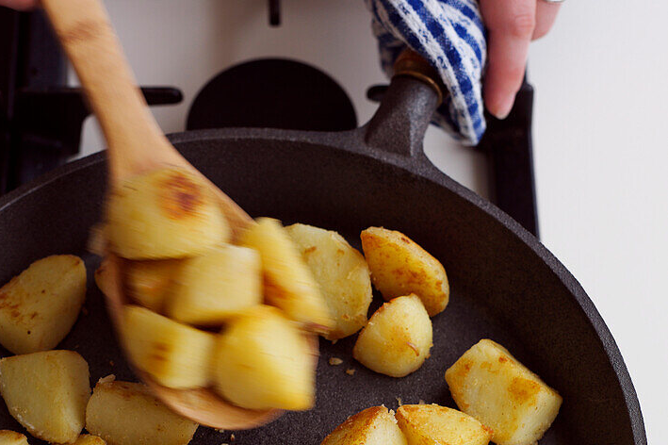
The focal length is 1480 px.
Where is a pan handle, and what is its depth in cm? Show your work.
Position in the image: (406, 107)
Edges: (391, 152), (421, 56)
Apparent span = √((421 - 391)² + (152 - 56)²) = 101 px
Physical span ≈ 4.0 cm
Depth = focal length · physical span / apparent span = 1480 · 4.0 / 101 = 58.6 cm
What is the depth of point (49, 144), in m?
0.641
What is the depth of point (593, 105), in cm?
67.0
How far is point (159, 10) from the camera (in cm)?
68.6
